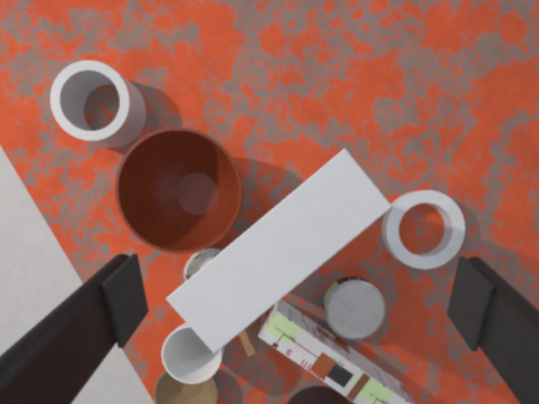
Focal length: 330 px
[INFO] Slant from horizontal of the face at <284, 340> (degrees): 0 deg
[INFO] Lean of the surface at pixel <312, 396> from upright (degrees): 0 deg
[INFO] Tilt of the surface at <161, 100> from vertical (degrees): 90 deg
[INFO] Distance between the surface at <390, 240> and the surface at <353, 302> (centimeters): 10.1cm
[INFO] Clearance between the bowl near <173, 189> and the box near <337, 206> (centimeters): 1.9cm
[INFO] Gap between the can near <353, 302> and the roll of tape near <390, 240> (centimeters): 5.1cm
